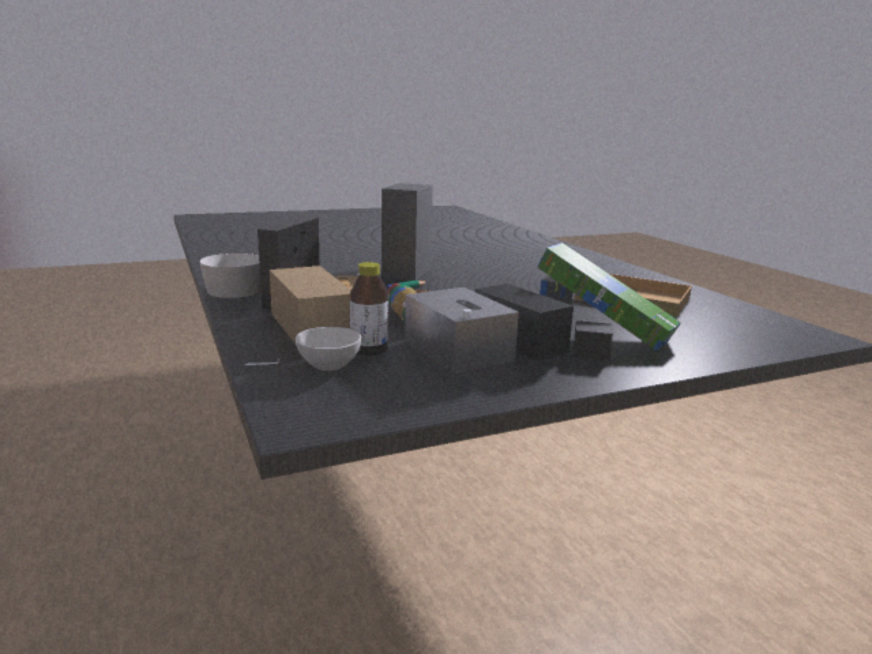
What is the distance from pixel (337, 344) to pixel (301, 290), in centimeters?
approx. 10.9 cm
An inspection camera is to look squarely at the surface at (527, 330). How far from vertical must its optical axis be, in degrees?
approx. 90°
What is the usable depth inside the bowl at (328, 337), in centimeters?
approx. 3.7 cm
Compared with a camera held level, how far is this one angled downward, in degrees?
approx. 19°
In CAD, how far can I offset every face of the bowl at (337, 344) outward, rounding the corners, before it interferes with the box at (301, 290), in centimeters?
approx. 2.9 cm
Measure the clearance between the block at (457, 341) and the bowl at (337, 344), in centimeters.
approx. 9.8 cm
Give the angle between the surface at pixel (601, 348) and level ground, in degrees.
approx. 90°
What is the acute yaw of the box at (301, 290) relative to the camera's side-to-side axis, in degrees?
approx. 64°
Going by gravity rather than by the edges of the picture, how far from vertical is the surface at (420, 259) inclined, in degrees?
approx. 0°
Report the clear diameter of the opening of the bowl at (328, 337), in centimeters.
approx. 8.6 cm
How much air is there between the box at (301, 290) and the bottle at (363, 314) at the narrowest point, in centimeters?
approx. 0.6 cm
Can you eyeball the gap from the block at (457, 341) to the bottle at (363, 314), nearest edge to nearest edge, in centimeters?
approx. 3.8 cm
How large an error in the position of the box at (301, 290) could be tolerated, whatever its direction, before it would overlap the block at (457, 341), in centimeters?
approx. 7.7 cm
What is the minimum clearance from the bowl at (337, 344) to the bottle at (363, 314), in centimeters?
approx. 1.3 cm
